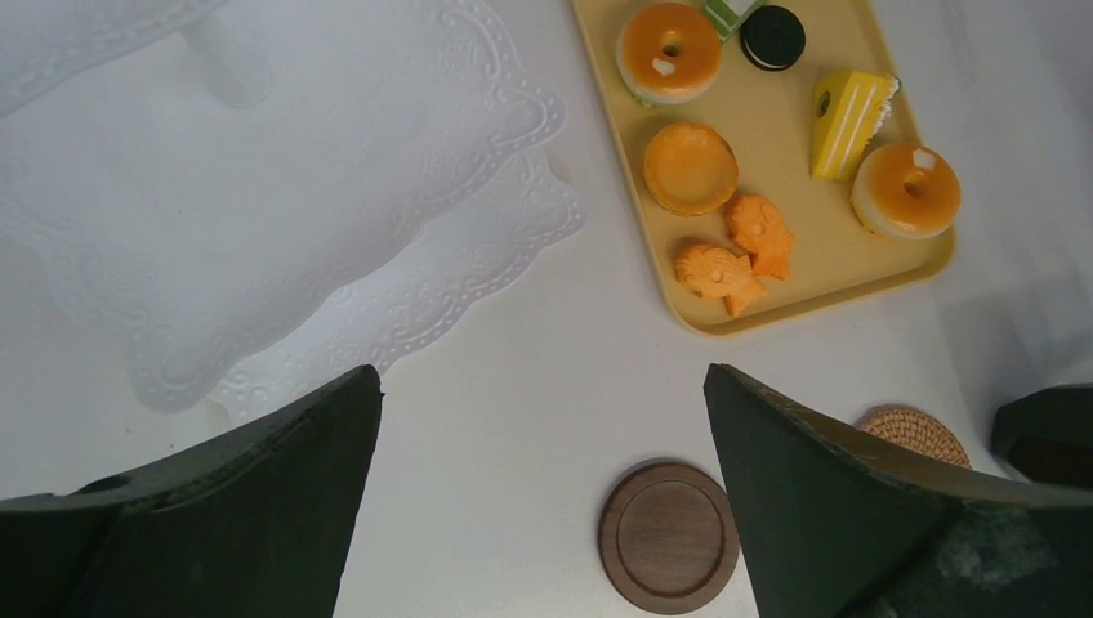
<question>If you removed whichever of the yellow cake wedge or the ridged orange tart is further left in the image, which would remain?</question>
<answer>the yellow cake wedge</answer>
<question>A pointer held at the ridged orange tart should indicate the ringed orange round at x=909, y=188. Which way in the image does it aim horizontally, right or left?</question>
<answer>right</answer>
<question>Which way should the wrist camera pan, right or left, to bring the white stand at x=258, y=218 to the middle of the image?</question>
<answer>left</answer>
